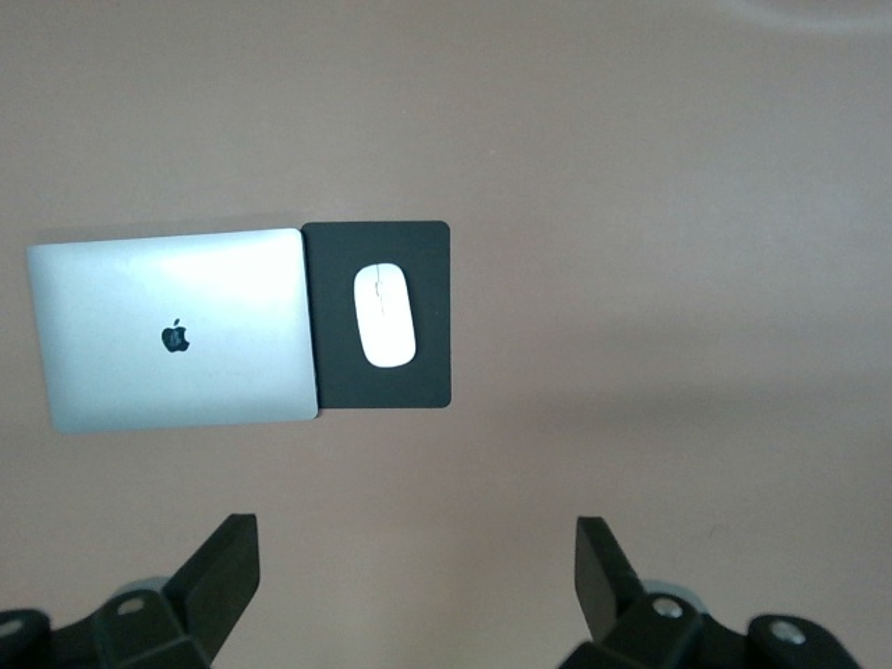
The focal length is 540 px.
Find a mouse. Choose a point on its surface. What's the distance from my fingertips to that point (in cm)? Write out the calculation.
Where the fingertips would meet: pixel (416, 544), depth: about 16.4 cm
Mouse: pixel (379, 285), depth: about 58.3 cm
Forward = object depth - fingertip depth = 58.3 - 16.4 = 41.9 cm
Right of the fingertips: about -6.6 cm
Down from the fingertips: about -12.2 cm
Total distance = sqrt(forward^2 + right^2 + down^2) = sqrt(41.9^2 + (-6.6)^2 + (-12.2)^2) = 44.1 cm
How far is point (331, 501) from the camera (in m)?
0.626
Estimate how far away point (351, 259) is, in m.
0.594
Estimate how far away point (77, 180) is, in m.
0.582
